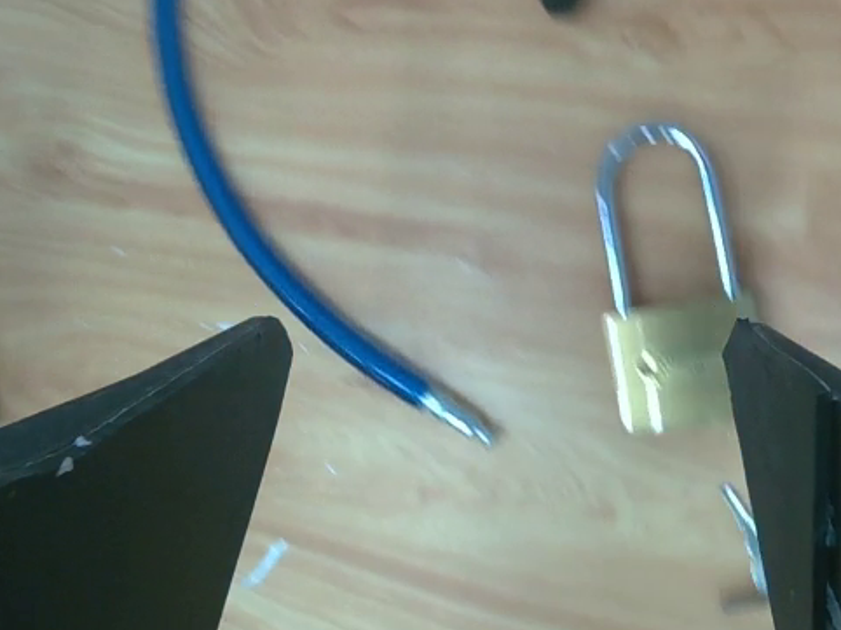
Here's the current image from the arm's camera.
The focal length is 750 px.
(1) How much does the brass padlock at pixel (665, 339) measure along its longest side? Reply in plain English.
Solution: The maximum extent of the brass padlock at pixel (665, 339) is roughly 11.6 cm.
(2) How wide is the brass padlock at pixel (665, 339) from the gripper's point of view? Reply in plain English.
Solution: The width of the brass padlock at pixel (665, 339) is 4.6 cm.
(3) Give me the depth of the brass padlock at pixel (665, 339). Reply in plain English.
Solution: The camera is separated from the brass padlock at pixel (665, 339) by 28.2 cm.
